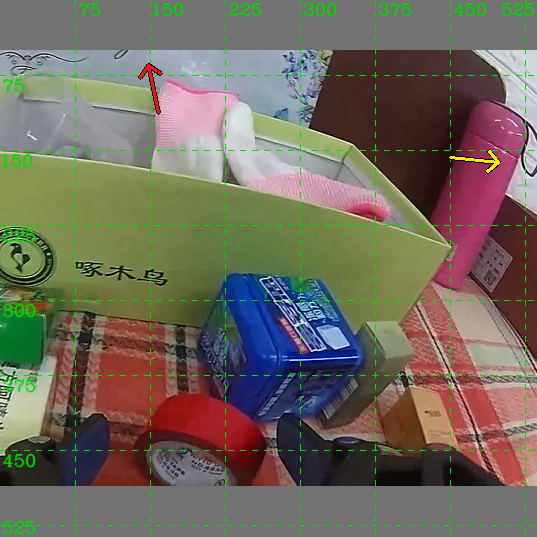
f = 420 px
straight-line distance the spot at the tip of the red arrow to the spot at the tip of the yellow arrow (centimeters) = 32.5
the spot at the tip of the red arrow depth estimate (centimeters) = 29.0
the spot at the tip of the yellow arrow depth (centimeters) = 35.2
